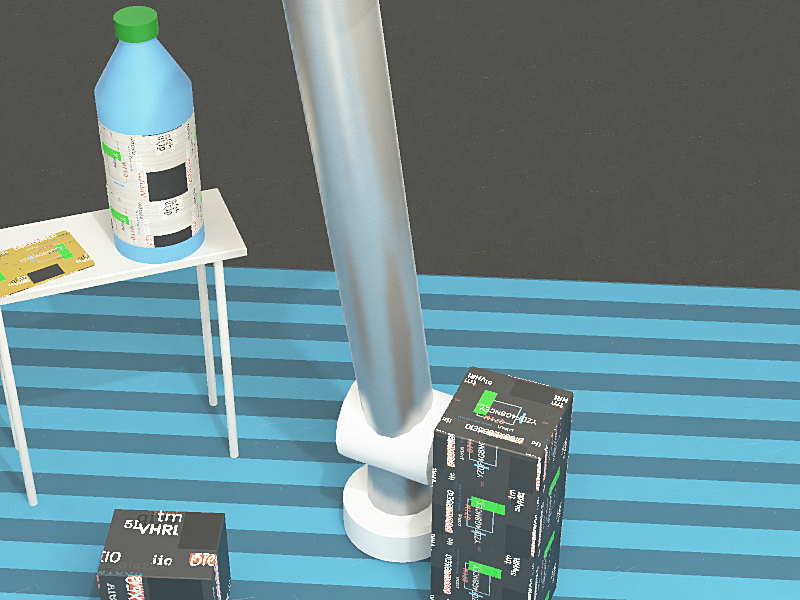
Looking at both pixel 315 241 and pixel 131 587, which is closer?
pixel 131 587

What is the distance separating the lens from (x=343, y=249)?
1.026 meters

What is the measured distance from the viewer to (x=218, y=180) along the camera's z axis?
328.6 cm

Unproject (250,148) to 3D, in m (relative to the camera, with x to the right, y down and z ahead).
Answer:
(-0.318, -0.323, 3.385)

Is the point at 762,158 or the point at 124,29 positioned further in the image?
the point at 762,158

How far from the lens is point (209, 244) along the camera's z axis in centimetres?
120.6

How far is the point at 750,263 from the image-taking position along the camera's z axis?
3056 mm

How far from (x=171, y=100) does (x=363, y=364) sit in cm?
22.9

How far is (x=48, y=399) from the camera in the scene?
1.390 meters

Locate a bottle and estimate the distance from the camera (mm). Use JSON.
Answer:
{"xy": [149, 145], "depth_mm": 1123}

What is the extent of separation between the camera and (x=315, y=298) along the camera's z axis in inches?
59.31

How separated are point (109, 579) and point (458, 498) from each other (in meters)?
0.255

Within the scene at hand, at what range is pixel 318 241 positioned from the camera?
3.113 meters

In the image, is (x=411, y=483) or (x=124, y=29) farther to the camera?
(x=411, y=483)

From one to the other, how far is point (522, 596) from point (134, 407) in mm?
424

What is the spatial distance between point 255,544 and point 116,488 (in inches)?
5.28

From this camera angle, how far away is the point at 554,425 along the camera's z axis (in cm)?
107.0

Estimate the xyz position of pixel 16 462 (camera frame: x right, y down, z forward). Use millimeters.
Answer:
(-320, 136, 1327)
